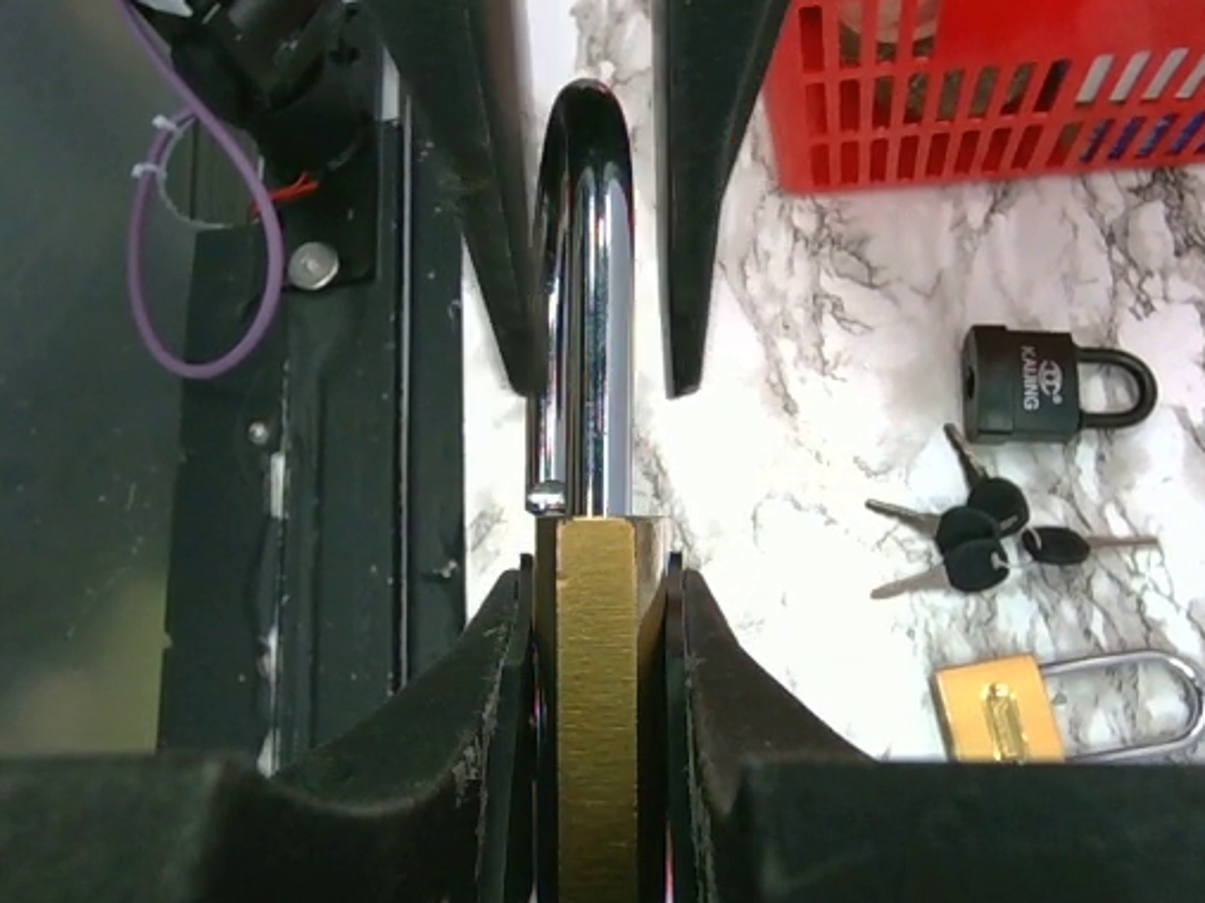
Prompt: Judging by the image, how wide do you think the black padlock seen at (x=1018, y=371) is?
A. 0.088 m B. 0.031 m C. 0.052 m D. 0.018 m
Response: C. 0.052 m

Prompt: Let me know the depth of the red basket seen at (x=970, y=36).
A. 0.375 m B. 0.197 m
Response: A. 0.375 m

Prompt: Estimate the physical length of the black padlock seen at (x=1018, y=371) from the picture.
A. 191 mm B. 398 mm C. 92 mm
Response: C. 92 mm

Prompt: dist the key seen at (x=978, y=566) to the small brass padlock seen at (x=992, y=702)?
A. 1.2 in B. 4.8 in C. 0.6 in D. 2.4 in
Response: D. 2.4 in

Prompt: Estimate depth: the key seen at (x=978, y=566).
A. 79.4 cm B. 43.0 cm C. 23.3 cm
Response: B. 43.0 cm

